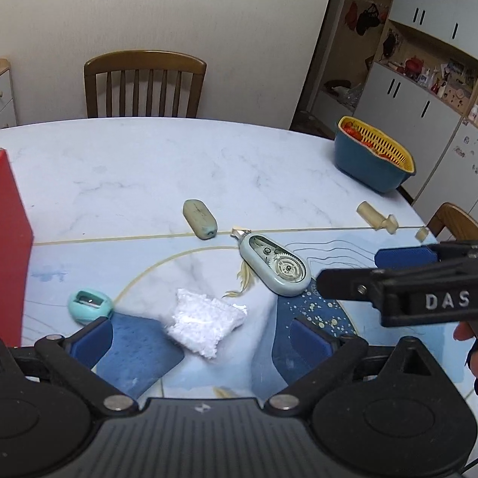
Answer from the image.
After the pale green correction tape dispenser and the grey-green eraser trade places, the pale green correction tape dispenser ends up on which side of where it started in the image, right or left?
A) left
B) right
A
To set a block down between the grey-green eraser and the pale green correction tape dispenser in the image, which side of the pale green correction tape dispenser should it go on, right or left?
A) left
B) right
A
